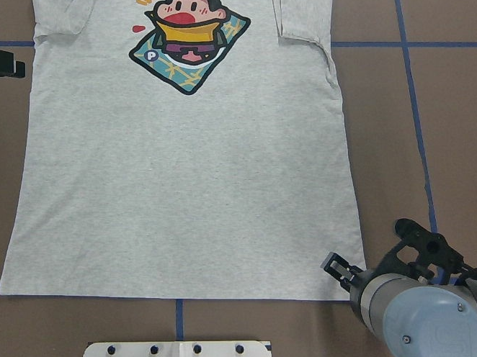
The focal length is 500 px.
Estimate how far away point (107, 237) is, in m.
0.78
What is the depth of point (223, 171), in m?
0.82
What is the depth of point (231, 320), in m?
0.74
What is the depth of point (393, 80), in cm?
88.3
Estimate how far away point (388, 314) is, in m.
0.47
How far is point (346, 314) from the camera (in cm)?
74.3
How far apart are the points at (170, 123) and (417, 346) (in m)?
0.51
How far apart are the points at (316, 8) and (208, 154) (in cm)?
33.7
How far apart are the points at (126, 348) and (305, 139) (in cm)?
42.0
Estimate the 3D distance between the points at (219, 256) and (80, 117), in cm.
32.1
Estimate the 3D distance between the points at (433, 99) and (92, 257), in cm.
62.1
